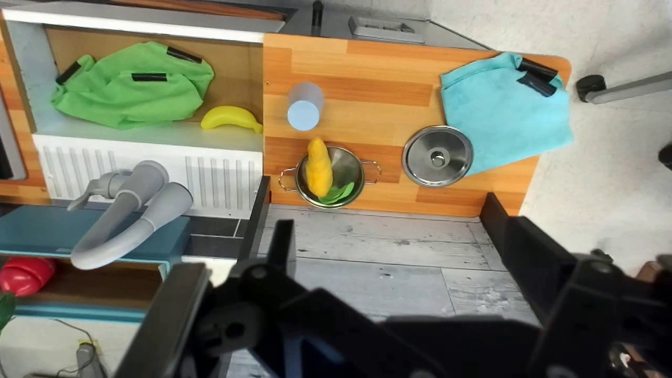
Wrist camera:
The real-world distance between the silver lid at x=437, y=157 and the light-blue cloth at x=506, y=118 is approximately 10cm.
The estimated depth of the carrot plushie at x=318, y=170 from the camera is 50cm.
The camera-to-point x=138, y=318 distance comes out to 47cm.
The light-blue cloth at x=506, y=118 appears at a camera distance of 51cm.
